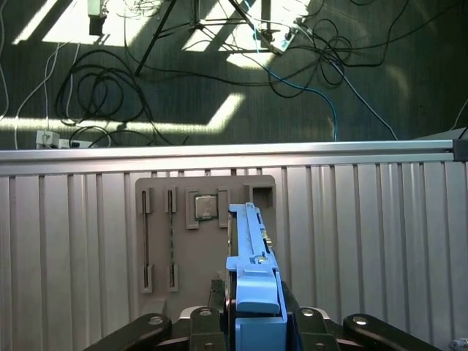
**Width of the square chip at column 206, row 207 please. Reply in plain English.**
Close to 1.2 in.

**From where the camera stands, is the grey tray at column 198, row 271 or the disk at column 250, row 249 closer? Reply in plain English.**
The disk.

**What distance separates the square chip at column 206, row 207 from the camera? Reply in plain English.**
Roughly 16.6 in from the viewpoint.

